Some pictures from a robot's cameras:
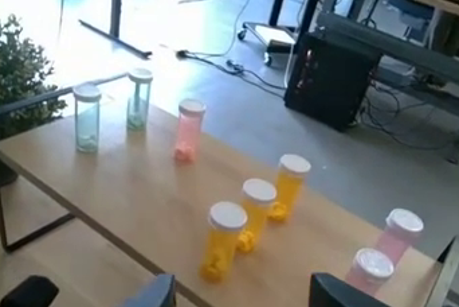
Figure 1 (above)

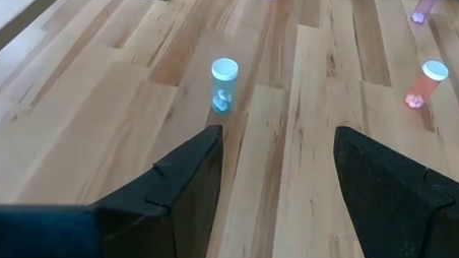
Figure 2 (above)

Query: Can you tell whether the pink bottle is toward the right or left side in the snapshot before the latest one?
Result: right
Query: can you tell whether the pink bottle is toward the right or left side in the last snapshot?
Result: right
